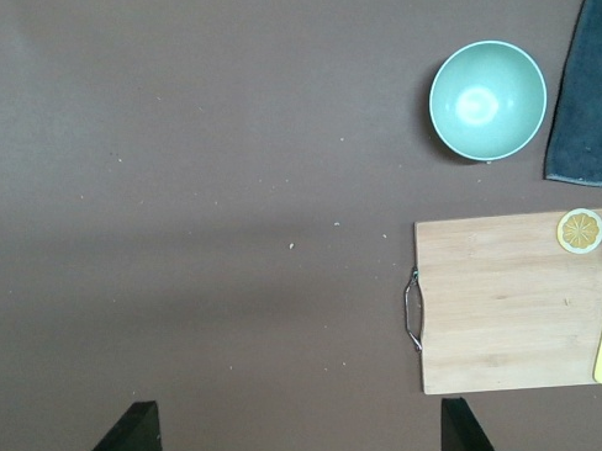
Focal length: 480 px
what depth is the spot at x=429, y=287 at approx. 60.8 centimeters
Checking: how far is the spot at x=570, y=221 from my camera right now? approx. 57.7 centimeters
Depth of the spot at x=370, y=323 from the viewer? approx. 63.5 centimeters
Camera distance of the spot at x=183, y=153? approx. 62.3 centimeters
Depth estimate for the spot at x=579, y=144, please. approx. 57.3 centimeters
